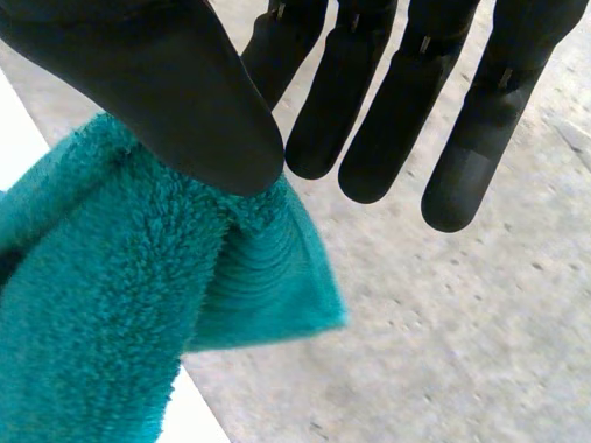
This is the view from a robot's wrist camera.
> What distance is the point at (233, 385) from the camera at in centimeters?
~60.9 centimeters
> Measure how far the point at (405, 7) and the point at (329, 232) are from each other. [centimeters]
~30.6 centimeters
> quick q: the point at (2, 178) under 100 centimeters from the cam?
Yes
